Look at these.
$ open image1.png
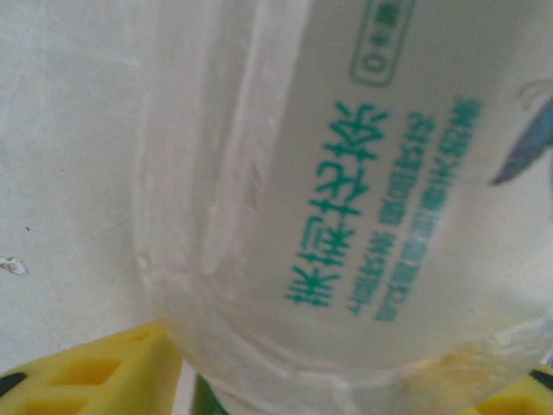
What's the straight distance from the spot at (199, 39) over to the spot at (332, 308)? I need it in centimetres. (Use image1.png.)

6.7

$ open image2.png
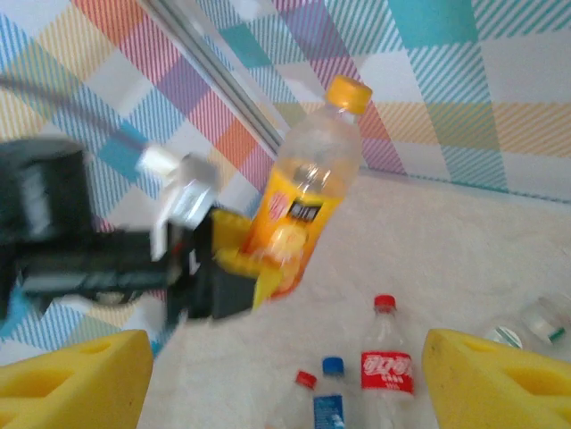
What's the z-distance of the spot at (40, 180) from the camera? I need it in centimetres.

22.8

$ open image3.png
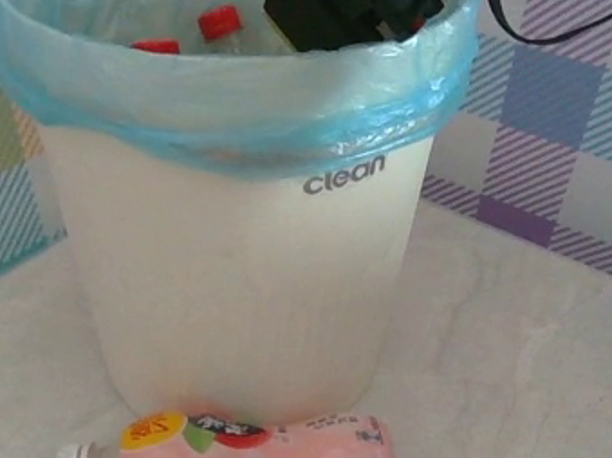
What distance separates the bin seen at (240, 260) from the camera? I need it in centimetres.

39.4

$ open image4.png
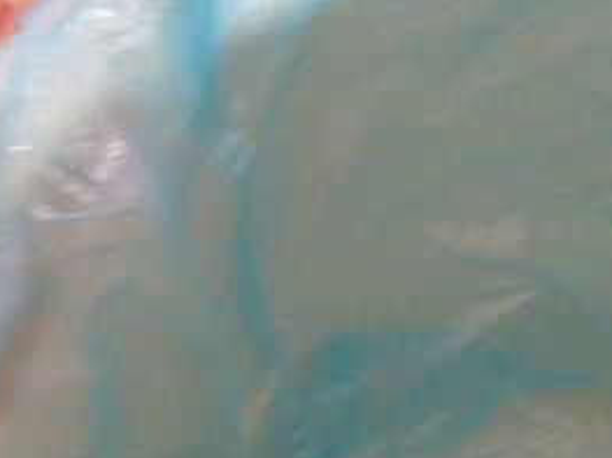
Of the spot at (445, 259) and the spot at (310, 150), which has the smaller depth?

spot at (310, 150)

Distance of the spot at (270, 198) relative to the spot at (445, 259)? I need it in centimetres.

10.6

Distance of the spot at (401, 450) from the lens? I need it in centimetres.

36.2

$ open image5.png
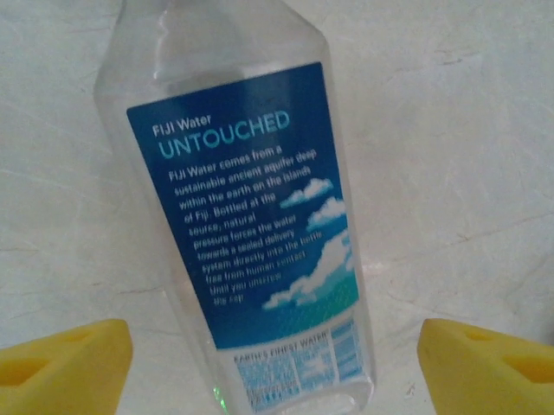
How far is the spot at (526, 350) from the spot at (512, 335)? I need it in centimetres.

14.7

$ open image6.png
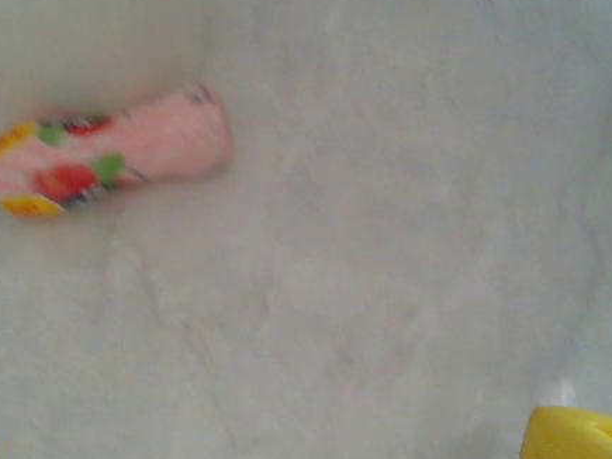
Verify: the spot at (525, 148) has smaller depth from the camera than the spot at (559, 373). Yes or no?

No.

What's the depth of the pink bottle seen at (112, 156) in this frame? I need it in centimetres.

37.1

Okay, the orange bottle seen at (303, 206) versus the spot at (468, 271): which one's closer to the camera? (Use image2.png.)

orange bottle seen at (303, 206)

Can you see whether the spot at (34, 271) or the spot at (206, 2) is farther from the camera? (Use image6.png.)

spot at (206, 2)

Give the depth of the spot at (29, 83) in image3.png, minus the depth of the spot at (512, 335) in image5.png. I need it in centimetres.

15.7

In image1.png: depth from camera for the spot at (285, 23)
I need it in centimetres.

6.5

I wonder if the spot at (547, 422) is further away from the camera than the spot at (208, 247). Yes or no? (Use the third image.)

Yes.

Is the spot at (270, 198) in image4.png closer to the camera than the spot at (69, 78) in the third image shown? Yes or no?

Yes.

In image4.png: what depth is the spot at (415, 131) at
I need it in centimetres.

25.5

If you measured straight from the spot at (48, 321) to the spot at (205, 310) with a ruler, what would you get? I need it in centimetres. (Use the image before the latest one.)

8.7

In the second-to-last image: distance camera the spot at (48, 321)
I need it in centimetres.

12.9

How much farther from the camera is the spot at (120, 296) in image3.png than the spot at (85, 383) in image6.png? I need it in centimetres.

9.0

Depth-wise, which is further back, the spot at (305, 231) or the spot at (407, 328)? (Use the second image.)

spot at (407, 328)

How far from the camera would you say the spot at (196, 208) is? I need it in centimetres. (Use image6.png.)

41.1

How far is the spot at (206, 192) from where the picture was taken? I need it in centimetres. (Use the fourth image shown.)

19.2

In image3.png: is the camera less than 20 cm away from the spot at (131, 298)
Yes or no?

No.

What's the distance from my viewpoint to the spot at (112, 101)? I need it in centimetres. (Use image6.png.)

42.0

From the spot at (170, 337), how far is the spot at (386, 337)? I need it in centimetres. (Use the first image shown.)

5.1

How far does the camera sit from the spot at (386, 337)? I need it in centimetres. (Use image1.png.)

7.8

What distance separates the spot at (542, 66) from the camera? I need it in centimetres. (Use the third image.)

69.6

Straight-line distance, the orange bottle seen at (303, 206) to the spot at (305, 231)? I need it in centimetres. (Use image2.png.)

2.8

